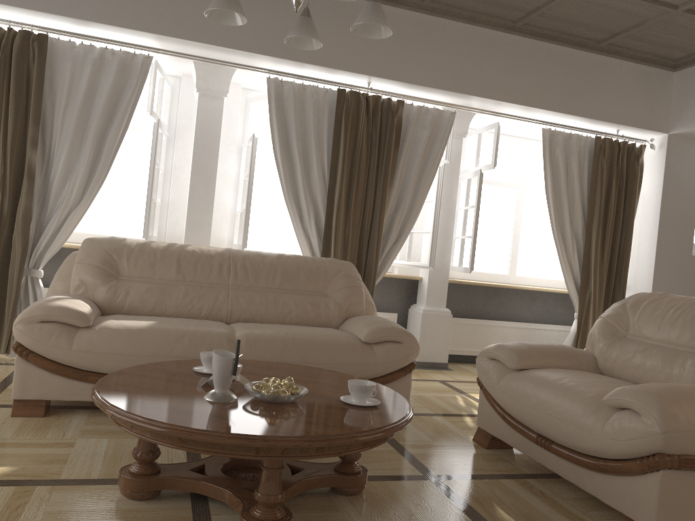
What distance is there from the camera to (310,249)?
4.65 meters

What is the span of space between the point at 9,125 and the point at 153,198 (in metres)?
1.13

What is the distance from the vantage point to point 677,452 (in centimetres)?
208

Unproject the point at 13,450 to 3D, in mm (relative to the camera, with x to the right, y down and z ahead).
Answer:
(-1357, 774, 2448)

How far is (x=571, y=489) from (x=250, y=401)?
1.53 meters

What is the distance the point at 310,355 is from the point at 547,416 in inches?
49.5

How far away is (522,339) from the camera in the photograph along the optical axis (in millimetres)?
5945

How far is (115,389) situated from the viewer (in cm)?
206

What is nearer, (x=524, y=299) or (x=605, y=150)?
(x=605, y=150)

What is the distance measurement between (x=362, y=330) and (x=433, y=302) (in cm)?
201

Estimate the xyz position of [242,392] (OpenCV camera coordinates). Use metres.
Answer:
(-0.38, 0.48, 2.19)

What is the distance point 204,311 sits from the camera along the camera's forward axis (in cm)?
360

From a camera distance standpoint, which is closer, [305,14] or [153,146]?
[305,14]

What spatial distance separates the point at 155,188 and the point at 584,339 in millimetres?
3875

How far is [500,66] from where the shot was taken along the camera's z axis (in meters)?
4.88

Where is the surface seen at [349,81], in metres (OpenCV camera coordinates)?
(0.01, -1.42, 4.75)

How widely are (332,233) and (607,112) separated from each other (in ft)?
8.72

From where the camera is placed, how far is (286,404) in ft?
6.82

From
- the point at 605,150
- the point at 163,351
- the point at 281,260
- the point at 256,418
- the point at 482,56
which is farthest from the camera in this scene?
the point at 605,150

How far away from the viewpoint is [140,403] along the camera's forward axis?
192 centimetres

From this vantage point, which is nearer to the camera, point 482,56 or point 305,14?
point 305,14

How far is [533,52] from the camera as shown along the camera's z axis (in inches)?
195

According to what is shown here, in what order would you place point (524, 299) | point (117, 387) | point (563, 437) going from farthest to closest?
point (524, 299) → point (563, 437) → point (117, 387)
